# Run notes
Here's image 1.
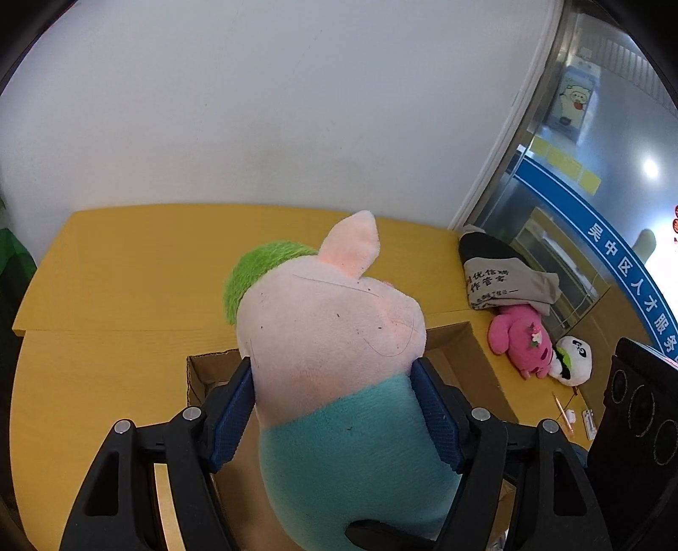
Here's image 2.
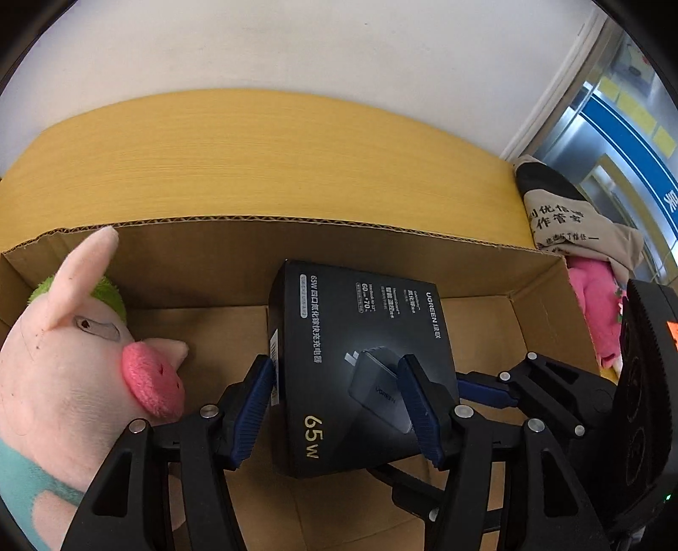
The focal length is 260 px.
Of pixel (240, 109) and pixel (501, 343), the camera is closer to pixel (501, 343).
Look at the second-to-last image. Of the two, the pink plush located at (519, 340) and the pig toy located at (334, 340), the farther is the pink plush.
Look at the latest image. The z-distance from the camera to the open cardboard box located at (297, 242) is 12.2 cm.
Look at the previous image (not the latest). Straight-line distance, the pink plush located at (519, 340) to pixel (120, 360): 79.1 cm.
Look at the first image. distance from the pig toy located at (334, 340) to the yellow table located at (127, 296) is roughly 43.2 cm
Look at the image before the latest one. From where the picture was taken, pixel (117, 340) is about 28.7 cm away.
